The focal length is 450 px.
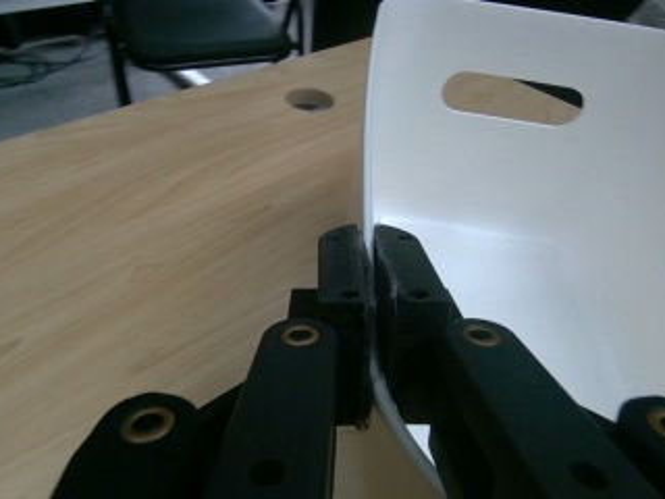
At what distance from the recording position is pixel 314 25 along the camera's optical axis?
1153 mm

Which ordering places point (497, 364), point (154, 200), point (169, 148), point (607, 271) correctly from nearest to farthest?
point (497, 364), point (607, 271), point (154, 200), point (169, 148)

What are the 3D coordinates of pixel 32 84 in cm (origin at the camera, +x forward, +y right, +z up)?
(158.7, -108.1, 59.5)

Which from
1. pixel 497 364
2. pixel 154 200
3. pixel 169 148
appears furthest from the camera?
pixel 169 148

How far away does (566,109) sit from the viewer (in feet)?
1.649

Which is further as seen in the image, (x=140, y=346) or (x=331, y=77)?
(x=331, y=77)

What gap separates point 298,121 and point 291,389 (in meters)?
0.389

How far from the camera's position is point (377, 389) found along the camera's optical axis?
8.0 cm

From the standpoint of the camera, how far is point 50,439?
0.653 ft

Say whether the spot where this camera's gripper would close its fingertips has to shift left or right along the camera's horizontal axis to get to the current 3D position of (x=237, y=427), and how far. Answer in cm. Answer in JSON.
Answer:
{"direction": "left", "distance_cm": 1.8}

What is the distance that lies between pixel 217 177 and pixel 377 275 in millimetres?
278

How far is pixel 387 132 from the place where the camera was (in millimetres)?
264

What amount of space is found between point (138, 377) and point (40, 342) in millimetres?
58

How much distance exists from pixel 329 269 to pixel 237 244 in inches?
8.55

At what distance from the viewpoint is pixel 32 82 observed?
63.06 inches

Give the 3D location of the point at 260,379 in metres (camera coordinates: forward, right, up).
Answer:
(0.063, -0.010, -0.018)

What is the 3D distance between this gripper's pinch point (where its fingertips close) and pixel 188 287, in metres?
0.182

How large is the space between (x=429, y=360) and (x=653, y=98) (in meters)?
0.247

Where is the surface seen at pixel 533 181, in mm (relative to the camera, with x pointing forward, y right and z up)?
(288, 127, 43)

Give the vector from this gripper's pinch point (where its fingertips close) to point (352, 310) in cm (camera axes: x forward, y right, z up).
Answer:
(-3.5, -0.4, -0.3)

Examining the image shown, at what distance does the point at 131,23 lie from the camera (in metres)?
0.974

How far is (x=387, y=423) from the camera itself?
7.7cm

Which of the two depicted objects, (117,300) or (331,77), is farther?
(331,77)

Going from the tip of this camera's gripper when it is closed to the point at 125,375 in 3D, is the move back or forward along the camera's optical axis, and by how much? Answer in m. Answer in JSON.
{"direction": "forward", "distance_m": 0.111}

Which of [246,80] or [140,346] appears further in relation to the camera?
[246,80]

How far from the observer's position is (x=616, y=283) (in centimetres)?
26.9

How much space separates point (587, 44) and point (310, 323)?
243 millimetres
